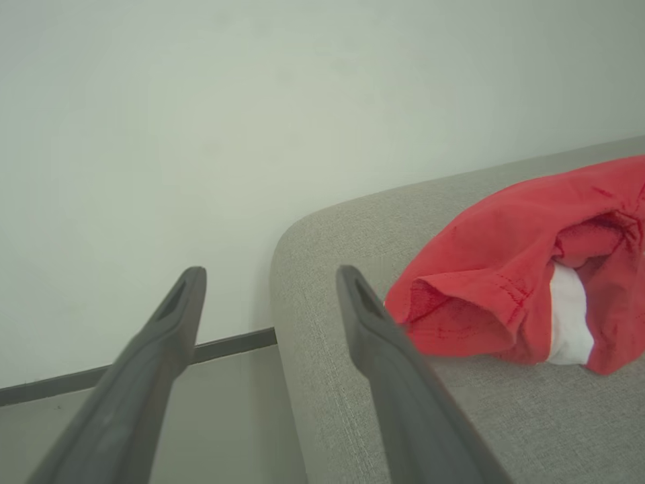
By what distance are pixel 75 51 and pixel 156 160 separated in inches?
6.04

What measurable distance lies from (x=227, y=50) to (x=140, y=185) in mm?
224

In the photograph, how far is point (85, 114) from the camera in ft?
1.34

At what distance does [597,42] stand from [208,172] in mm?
575

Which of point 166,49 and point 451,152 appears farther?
point 451,152

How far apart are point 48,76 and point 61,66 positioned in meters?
0.02

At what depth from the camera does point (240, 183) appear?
501 millimetres

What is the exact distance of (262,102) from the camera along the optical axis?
1.475ft

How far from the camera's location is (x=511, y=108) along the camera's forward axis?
52.3cm

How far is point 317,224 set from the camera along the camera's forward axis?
1.395ft

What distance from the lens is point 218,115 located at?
1.462ft

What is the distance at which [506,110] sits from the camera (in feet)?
1.72

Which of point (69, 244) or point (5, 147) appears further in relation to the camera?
point (69, 244)

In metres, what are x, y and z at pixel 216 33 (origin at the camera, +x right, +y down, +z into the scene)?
(-0.128, -0.251, 0.398)

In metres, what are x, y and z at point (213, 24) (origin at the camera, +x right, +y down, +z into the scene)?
(-0.130, -0.258, 0.393)

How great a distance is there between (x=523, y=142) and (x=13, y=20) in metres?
0.70

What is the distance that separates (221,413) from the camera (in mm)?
570

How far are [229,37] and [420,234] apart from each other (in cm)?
32.5

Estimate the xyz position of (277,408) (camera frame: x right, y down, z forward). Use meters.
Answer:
(-0.081, 0.301, 0.571)

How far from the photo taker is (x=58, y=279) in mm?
521
